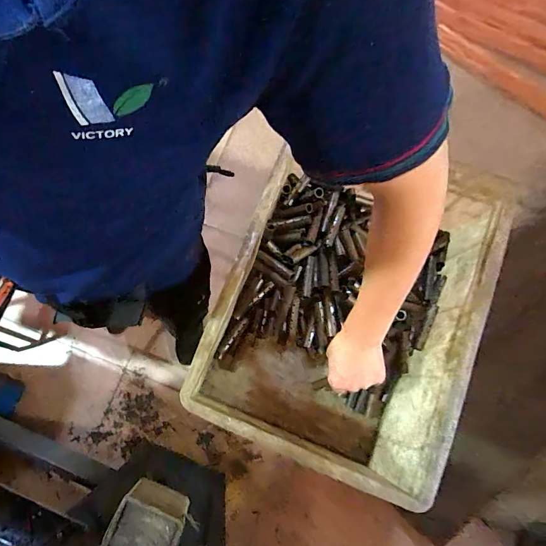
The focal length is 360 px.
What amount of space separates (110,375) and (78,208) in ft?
3.697

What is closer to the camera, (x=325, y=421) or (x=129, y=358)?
(x=325, y=421)

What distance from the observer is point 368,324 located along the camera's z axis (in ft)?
1.527

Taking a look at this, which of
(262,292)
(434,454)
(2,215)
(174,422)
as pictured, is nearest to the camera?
(2,215)

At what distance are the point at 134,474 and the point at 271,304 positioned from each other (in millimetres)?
909

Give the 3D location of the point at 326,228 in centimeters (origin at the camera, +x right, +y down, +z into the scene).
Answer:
(8.2, -7.0, 63.9)

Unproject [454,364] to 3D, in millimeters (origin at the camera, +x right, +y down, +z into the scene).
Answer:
(240, 129, 526)

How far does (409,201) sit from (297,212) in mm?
301

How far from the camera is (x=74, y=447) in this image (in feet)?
3.614

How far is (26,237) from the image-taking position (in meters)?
0.258

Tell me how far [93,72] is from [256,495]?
128.6 cm

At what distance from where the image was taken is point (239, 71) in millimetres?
198

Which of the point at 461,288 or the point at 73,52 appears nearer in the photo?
the point at 73,52

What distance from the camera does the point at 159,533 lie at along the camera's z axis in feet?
1.252

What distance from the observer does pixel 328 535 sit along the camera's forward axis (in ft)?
3.715

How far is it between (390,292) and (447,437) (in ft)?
0.740

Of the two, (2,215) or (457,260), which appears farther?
(457,260)

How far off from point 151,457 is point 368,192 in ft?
3.462

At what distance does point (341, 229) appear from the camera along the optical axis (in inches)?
25.46

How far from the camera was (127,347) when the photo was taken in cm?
124.2

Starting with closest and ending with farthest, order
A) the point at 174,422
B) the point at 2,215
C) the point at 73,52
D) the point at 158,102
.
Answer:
the point at 73,52 < the point at 158,102 < the point at 2,215 < the point at 174,422

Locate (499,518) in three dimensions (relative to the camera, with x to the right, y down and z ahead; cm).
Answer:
(75.2, 83.8, 127.5)

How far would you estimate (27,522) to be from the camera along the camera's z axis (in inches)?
18.14
